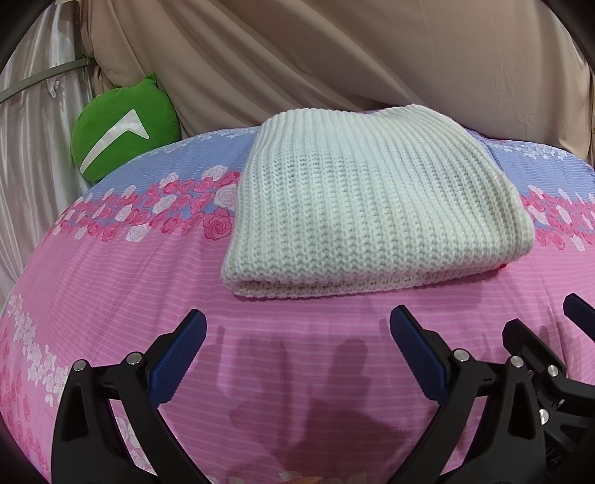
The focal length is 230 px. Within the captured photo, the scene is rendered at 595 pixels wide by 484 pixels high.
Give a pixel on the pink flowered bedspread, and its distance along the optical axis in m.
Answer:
[111,283], 0.178 m

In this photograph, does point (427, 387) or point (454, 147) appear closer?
point (427, 387)

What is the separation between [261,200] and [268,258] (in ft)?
0.140

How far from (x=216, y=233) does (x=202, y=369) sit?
127mm

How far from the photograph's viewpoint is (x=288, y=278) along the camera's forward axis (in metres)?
0.129

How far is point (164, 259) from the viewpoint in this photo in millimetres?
192

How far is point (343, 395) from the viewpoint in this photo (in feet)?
0.334

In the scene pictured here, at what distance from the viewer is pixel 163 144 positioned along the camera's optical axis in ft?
1.634

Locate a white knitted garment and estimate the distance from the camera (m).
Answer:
[372, 201], 0.133 m

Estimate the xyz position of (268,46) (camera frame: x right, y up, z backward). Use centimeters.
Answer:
(-5.9, 40.6, -34.4)

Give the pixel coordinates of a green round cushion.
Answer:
(122, 130)

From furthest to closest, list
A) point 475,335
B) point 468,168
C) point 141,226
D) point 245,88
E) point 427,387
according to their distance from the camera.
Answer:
point 245,88, point 141,226, point 468,168, point 475,335, point 427,387

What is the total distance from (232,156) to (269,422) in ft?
1.039

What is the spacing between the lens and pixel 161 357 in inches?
2.60

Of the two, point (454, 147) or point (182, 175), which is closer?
point (454, 147)

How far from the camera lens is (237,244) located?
137 millimetres

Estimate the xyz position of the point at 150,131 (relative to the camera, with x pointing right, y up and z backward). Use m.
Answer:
(-0.385, 0.290, -0.459)

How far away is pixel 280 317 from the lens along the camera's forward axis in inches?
5.58

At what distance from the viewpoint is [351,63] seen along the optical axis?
13.26 inches

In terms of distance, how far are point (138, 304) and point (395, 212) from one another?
0.208 m
